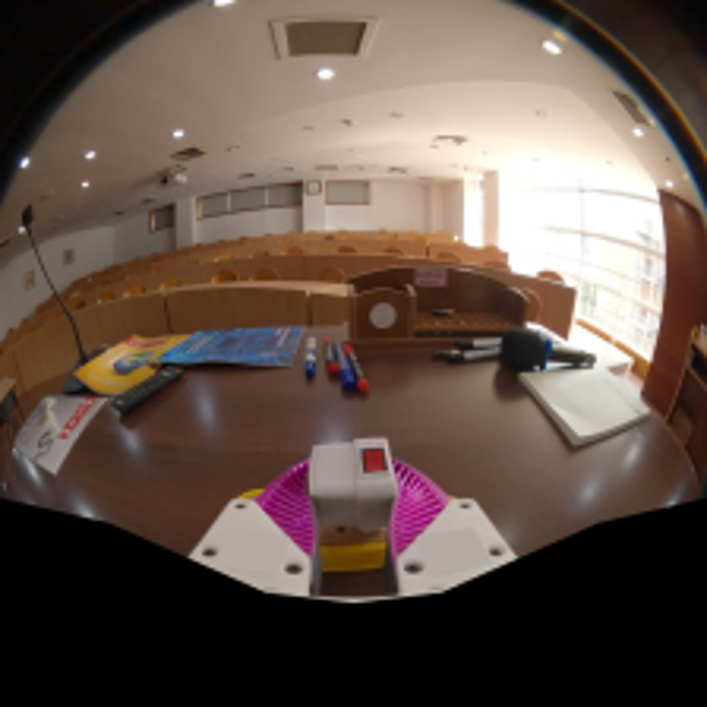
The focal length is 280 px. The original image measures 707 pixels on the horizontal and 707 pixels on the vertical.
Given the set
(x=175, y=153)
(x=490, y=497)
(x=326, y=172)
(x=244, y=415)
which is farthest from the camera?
(x=326, y=172)

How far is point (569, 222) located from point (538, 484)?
5.181 meters

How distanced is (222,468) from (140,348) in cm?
47.4

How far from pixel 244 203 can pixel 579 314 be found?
7.878m

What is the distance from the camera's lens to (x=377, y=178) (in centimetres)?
571.3

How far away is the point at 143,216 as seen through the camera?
549.0cm

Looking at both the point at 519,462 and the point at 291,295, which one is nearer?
the point at 519,462

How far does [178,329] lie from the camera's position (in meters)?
2.388

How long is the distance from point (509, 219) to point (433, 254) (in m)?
2.576

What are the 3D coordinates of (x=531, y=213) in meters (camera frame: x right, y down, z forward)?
(3.496, -2.736, 4.035)

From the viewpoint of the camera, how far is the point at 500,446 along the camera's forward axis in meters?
0.270

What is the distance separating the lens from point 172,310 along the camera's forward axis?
2.317 m

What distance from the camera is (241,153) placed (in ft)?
9.719

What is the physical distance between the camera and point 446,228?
6.216 metres

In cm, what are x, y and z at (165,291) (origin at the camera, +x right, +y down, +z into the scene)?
(-193.1, -62.0, 229.9)

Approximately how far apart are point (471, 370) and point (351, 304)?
0.250m

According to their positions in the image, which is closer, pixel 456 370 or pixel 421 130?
pixel 456 370

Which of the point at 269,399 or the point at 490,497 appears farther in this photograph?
the point at 269,399

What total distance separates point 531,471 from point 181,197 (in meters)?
7.776

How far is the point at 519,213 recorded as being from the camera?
435.3 cm

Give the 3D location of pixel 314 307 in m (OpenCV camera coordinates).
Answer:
(-0.259, -0.291, 1.774)

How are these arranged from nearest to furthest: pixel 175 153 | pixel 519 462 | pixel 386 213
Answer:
pixel 519 462
pixel 175 153
pixel 386 213

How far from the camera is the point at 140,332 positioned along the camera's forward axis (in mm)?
2392
